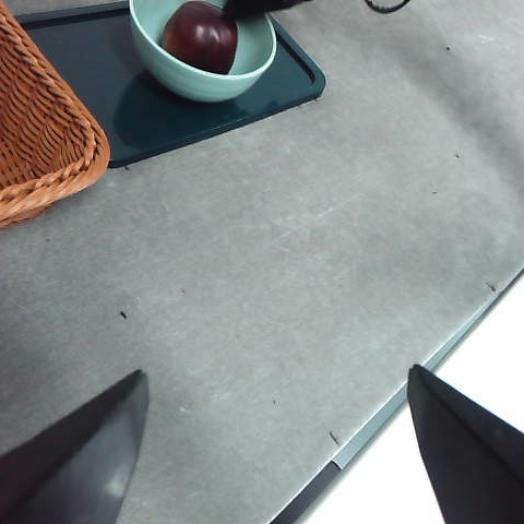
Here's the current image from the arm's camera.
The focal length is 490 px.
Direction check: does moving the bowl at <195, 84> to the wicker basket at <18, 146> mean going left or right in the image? left
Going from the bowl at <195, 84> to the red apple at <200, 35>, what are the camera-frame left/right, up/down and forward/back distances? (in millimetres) 3 millimeters to the right, 40 millimeters up and 3 millimeters forward
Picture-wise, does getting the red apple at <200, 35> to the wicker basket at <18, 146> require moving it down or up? down
